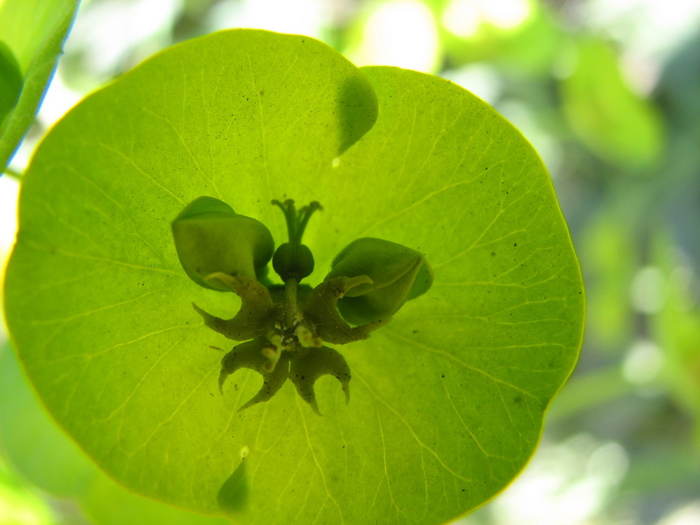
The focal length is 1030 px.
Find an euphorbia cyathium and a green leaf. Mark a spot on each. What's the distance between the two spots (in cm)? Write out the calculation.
Euphorbia cyathium: pixel (292, 304), depth ≈ 3.6 cm
Green leaf: pixel (610, 109), depth ≈ 9.2 cm
Gap across the image ≈ 3.0 cm
Depth gap = 9.2 − 3.6 = 5.6 cm
Straight-line distance = √(gap across the image² + depth gap²) = √(3.0² + 5.6²) = 6.4 cm
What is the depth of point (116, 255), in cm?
3.8
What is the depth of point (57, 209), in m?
0.036
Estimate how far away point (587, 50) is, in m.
0.089
